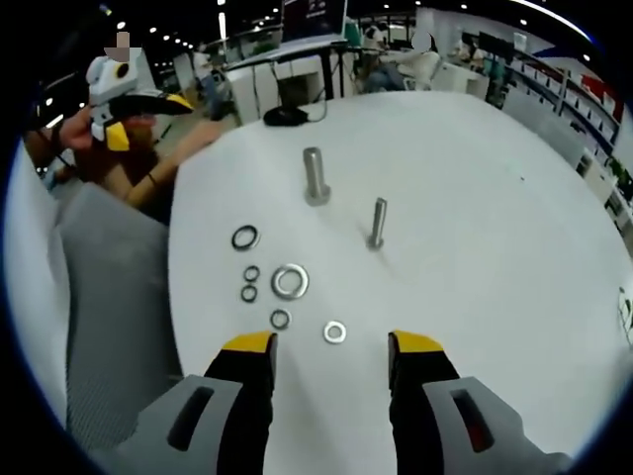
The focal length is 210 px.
The span of the washer at pixel x=298, y=292 from edge to edge is 3.6 centimetres.
The washer at pixel x=298, y=292 lies at roughly 18.5 centimetres from the camera.
